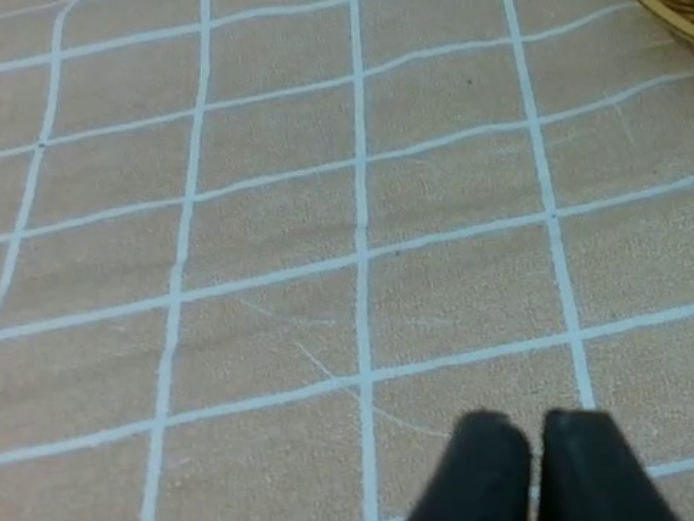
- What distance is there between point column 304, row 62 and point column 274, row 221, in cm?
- Around 6.9 centimetres, point to point.
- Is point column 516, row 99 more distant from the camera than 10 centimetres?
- yes
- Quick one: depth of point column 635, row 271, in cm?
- About 29.2 centimetres.
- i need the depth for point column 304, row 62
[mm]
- Depth: 389 millimetres.
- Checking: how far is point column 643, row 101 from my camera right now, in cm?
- About 33.3 centimetres.
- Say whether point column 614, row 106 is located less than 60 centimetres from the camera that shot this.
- yes
